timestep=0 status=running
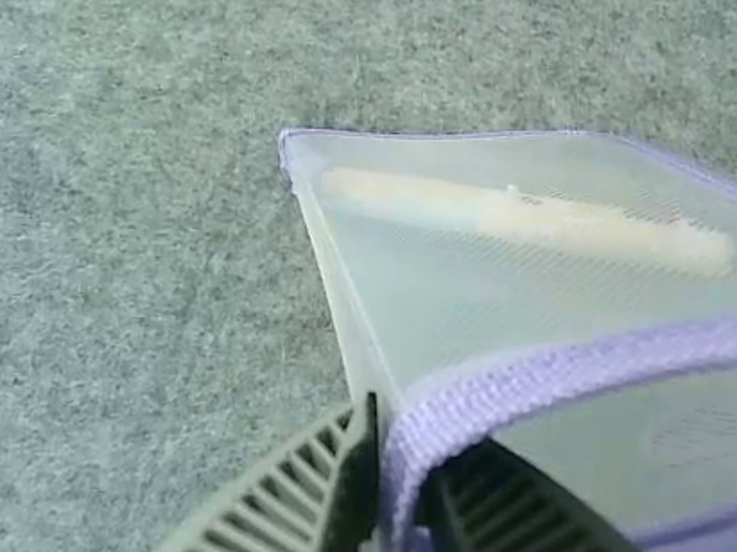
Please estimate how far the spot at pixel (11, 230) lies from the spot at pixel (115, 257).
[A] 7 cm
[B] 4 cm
[B] 4 cm
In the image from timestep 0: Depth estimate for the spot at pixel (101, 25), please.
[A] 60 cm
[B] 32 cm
[B] 32 cm
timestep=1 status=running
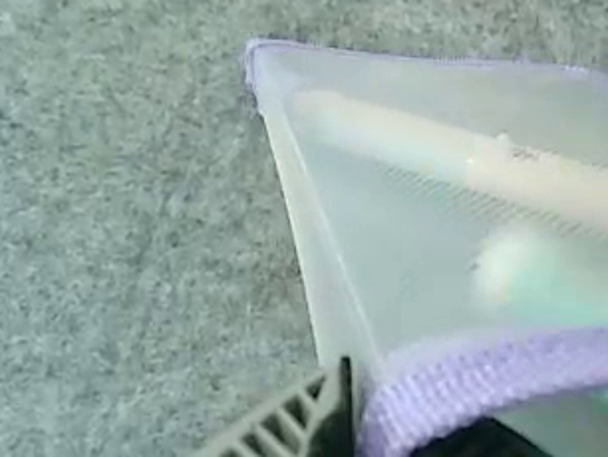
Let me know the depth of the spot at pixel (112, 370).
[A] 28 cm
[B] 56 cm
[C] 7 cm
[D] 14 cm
[A] 28 cm
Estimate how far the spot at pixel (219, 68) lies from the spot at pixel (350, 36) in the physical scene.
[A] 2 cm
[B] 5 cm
[B] 5 cm
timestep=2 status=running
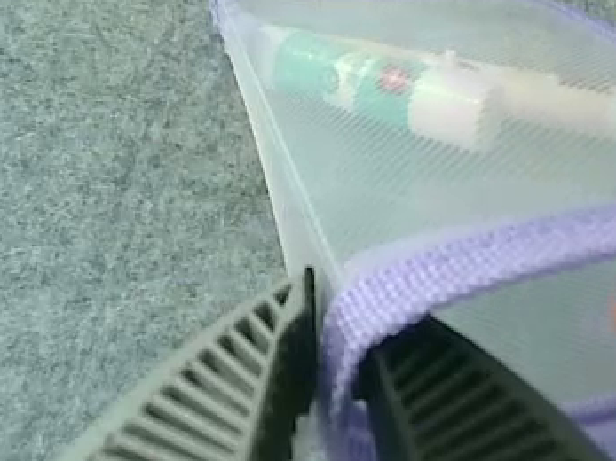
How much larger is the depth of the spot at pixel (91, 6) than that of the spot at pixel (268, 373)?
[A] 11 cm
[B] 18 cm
[B] 18 cm
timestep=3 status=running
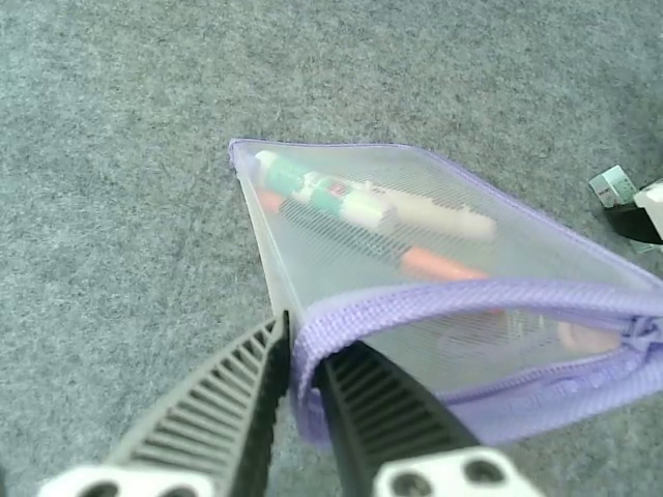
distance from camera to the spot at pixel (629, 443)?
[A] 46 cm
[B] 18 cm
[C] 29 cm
[C] 29 cm
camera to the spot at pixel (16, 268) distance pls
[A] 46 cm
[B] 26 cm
[B] 26 cm
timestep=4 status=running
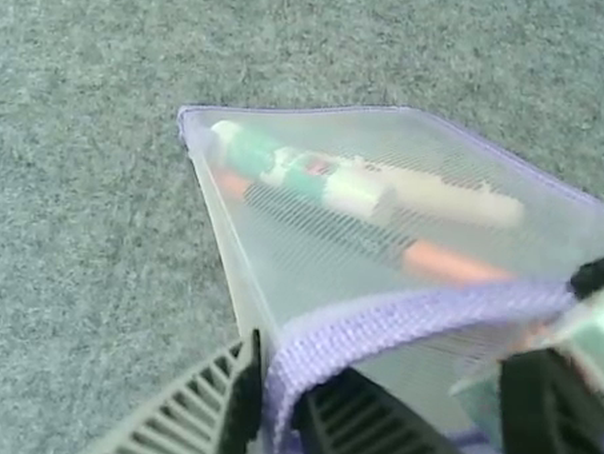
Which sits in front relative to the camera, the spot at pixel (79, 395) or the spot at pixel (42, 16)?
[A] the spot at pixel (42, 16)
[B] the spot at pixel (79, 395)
[B] the spot at pixel (79, 395)
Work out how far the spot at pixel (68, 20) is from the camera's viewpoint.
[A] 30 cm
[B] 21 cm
[A] 30 cm
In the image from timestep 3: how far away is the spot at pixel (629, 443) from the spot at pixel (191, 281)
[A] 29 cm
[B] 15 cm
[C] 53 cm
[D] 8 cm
[A] 29 cm
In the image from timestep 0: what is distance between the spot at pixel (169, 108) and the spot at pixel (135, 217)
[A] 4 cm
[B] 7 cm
[A] 4 cm
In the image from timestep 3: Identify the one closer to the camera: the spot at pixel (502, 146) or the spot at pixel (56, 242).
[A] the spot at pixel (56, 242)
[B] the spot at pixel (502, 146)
[A] the spot at pixel (56, 242)
